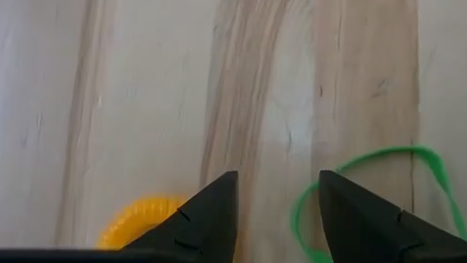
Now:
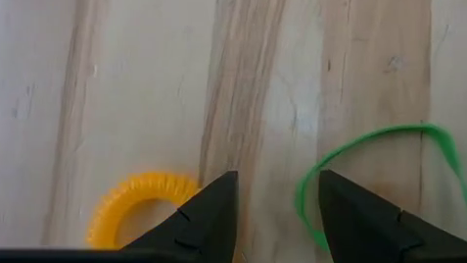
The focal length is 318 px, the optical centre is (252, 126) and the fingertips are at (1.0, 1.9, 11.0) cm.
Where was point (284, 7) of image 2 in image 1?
[277, 35]
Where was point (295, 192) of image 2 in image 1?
[291, 213]
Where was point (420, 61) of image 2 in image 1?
[409, 84]
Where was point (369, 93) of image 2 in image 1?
[360, 117]
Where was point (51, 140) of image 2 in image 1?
[58, 168]
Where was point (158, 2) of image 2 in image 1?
[158, 34]
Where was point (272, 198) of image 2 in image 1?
[269, 218]
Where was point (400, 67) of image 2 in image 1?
[390, 90]
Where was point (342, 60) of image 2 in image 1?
[333, 85]
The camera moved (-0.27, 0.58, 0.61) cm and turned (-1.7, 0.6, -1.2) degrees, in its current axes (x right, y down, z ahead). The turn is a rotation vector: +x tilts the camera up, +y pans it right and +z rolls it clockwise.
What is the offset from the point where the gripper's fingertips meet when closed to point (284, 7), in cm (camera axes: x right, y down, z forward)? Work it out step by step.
In image 1: (277, 35)
Lens distortion: small
With the camera's turn undone = (277, 35) rotated by (1.7, -0.6, 1.2) degrees = (276, 25)
Disparity in y = 25 − 7 = 18 px
Pixels from centre = 25 − 126 = -101 px
Depth = (focal length × move down − pixels from centre × move ahead) / disparity = (318 × 0.58 − (-101) × 0.61) / 18 = (184.44 − (-61.61)) / 18 = 246.05 / 18 = 13.7 cm
Right of the camera = (x − centre x) × depth / focal length = (284 − 252) × 13.7 / 318 = 1.4 cm
Down from the camera = (y − centre y) × depth / focal length = (7 − 126) × 13.7 / 318 = -5.1 cm
Offset = (right, down, depth) − fingertips = (1.4, -5.1, 13.7) − (1.0, 1.9, 11.0) = (0.4, -7.0, 2.7) cm
Would the fingertips close on that exact spot? no
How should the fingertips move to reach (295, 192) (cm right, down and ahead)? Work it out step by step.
In image 1: (291, 213)
Lens distortion: small
With the camera's turn undone = (291, 213) rotated by (1.7, -0.6, 1.2) degrees = (286, 204)
Disparity in y = 204 − 192 = 12 px
Pixels from centre = 204 − 126 = 78 px
Depth = (focal length × move down − pixels from centre × move ahead) / disparity = (318 × 0.58 − 78 × 0.61) / 12 = (184.44 − 47.58) / 12 = 136.86 / 12 = 11.4 cm
Right of the camera = (x − centre x) × depth / focal length = (295 − 252) × 11.4 / 318 = 1.5 cm
Down from the camera = (y − centre y) × depth / focal length = (192 − 126) × 11.4 / 318 = 2.4 cm
Offset = (right, down, depth) − fingertips = (1.5, 2.4, 11.4) − (1.0, 1.9, 11.0) = (0.5, 0.5, 0.4) cm
Would the fingertips close on that exact spot? yes
